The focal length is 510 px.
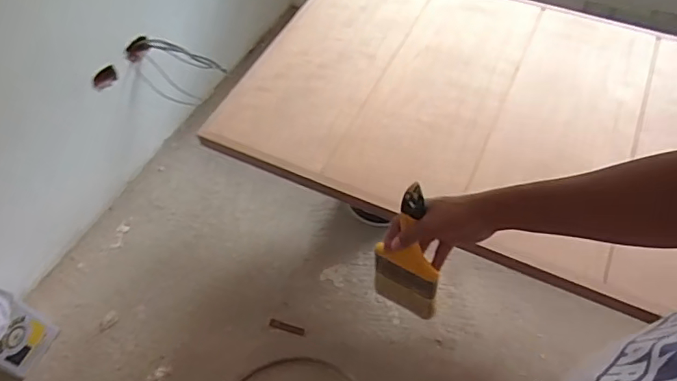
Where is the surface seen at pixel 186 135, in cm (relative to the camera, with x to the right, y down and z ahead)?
(-60.3, -21.8, 202.4)

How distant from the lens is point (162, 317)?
1.62 meters

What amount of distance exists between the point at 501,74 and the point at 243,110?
65.3 centimetres

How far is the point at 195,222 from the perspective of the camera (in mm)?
1815

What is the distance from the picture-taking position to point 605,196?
518mm

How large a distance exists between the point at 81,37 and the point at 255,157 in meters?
0.93

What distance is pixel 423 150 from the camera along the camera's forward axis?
1.16 meters

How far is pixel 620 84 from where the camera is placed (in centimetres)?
123.9

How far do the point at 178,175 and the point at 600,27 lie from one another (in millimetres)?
1485

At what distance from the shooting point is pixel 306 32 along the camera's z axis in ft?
4.37

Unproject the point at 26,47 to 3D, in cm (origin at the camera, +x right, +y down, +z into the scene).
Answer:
(-101.3, -46.5, 165.3)

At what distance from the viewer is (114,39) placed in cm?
166.9

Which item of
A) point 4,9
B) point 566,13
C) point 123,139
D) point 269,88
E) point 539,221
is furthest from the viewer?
point 123,139

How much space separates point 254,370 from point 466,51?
1.08 m

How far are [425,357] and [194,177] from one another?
105.8 cm

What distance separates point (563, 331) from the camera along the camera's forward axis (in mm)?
1544

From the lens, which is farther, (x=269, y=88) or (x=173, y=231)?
(x=173, y=231)

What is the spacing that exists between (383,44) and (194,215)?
932 mm

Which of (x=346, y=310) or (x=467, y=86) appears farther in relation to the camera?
(x=346, y=310)

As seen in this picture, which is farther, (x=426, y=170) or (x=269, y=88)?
(x=269, y=88)

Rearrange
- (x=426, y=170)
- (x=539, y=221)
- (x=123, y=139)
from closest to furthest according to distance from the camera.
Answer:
(x=539, y=221), (x=426, y=170), (x=123, y=139)

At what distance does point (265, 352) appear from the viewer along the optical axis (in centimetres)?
153.5

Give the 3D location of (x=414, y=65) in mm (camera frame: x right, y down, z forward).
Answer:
(188, -306, 1252)
